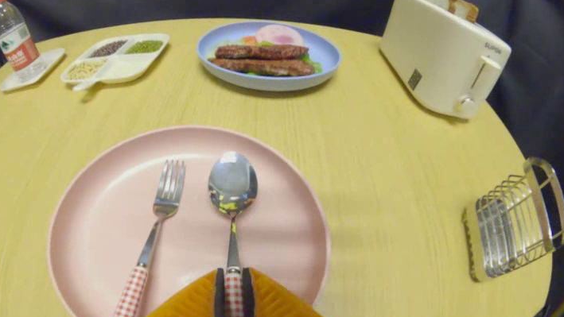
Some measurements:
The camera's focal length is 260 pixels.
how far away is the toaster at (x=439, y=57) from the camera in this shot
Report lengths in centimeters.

It's roughly 26.6 cm from the lens.

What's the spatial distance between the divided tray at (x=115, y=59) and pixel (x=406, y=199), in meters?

About 0.429 m.

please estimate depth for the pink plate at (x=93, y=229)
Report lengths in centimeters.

About 15.2 cm from the camera.

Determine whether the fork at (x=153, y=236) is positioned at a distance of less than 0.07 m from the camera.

Nope

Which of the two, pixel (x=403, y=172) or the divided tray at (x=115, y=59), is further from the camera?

The divided tray at (x=115, y=59) sits farther back.

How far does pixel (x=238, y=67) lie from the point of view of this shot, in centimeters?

Pixel (x=238, y=67) sits about 29.0 cm away.

